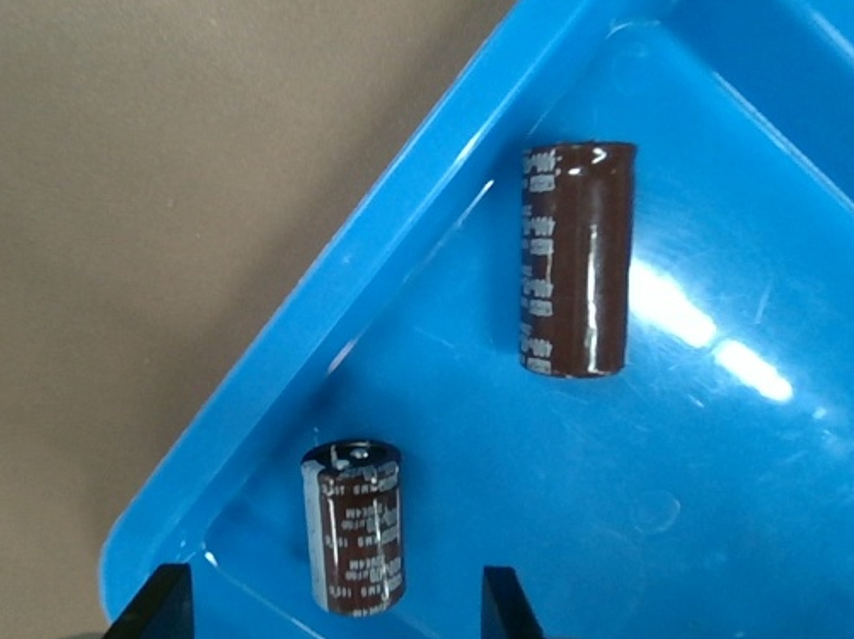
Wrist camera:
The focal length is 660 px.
To back off from the dark brown capacitor near [578, 186], should the gripper head left or right in the camera's view?
Answer: Left
If this photo were flipped vertically, would the dark brown capacitor near [578, 186] appear on the left or right side of the gripper?
Answer: Right
If you counted objects on each side of the photo's vertical midline, which side's count, right or left, would leave out the blue tray near [703, 506]?
Answer: Left
